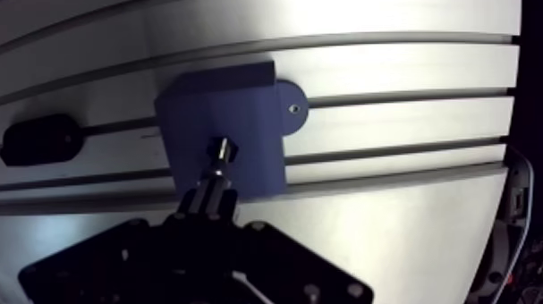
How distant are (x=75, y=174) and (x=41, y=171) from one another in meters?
0.046

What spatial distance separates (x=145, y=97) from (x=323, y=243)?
0.213 metres

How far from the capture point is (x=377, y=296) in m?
0.362

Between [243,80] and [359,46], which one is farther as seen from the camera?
[359,46]

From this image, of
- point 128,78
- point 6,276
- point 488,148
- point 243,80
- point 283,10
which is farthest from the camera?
point 6,276

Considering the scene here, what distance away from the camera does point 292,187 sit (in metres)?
0.307

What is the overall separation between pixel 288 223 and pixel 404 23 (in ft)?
0.660

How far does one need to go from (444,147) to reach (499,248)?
161mm

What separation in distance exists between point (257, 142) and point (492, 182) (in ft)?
0.804

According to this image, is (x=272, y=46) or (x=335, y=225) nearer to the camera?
(x=272, y=46)

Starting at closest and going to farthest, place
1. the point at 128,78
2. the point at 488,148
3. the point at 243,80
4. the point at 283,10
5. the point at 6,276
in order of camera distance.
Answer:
the point at 243,80 → the point at 283,10 → the point at 128,78 → the point at 488,148 → the point at 6,276

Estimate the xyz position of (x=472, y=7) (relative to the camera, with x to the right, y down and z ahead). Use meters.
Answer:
(0.165, -0.121, 0.229)

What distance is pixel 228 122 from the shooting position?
8.00 inches

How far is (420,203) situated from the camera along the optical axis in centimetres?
30.2

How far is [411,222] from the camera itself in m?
0.312

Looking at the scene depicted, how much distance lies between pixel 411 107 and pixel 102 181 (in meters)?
0.296

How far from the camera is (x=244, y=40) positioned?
0.814ft

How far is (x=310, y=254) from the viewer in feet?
0.373

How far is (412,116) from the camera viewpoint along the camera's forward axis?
0.275 m

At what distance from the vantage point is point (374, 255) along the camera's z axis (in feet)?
1.084

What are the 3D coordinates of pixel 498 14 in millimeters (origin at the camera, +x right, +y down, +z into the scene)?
(194, -119, 230)

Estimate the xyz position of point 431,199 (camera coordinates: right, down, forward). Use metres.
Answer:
(0.153, 0.045, 0.300)

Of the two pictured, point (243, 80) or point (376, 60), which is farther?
point (376, 60)
